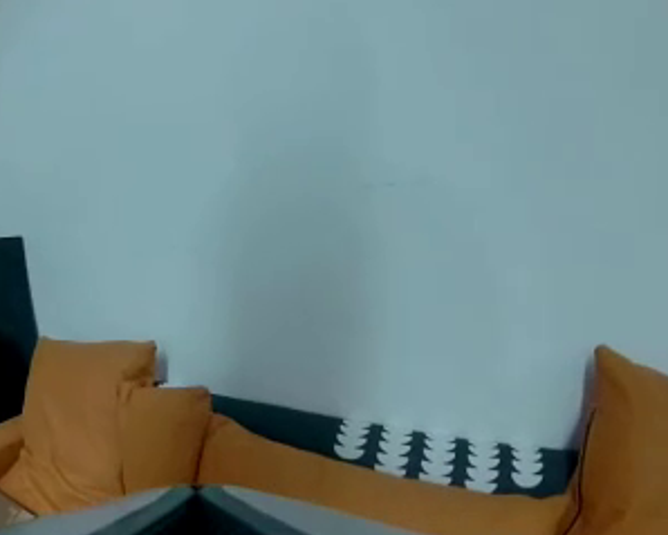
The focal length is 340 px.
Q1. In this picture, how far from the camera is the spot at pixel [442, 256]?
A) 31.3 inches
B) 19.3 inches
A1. B

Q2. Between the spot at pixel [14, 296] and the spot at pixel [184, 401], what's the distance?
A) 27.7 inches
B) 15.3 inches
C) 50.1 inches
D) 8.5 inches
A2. A

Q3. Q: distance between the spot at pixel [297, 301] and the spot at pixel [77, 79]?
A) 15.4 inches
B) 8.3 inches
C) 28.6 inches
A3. C

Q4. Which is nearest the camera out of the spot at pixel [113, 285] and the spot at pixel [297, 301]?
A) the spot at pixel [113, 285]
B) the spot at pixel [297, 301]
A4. B

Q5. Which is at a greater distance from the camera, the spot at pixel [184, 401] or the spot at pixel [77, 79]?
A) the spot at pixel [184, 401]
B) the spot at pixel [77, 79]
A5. B

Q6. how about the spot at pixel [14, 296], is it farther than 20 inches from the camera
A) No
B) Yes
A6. B

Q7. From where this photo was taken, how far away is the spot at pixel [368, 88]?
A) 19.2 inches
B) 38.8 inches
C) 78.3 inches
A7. A

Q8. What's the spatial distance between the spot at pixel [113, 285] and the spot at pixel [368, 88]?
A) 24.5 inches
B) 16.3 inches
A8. A

